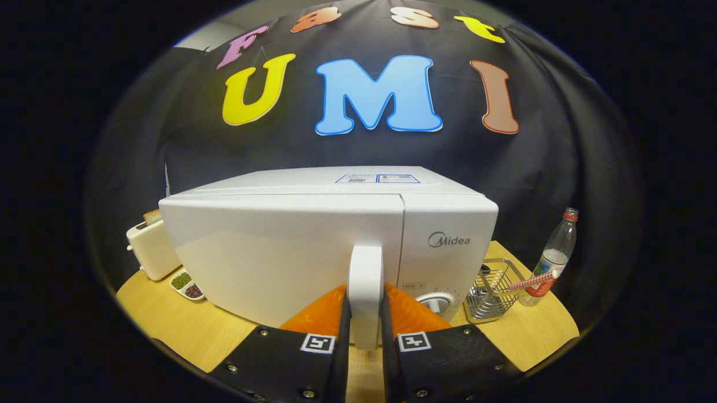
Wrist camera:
Operator: Guess how far point (312, 204) is from the lens. Use cm.
Robot: I'd estimate 11.8 cm.
Operator: Find how much deeper point (270, 87) is than the microwave @ (315, 238) in this image. Use cm.
Robot: The gap is 34.0 cm.
Operator: Between point (444, 262) and point (480, 111), which is further from where the shot was taken?
Robot: Looks like point (480, 111).
Operator: Which one's further back, point (335, 163) or point (478, 313)?
Robot: Point (335, 163).
Operator: Depth to point (337, 327), please. Use cm.
Robot: Maybe 7.7 cm.
Operator: how far the microwave @ (315, 238) from point (270, 87)
Use cm.
Robot: Roughly 62.9 cm in a straight line.
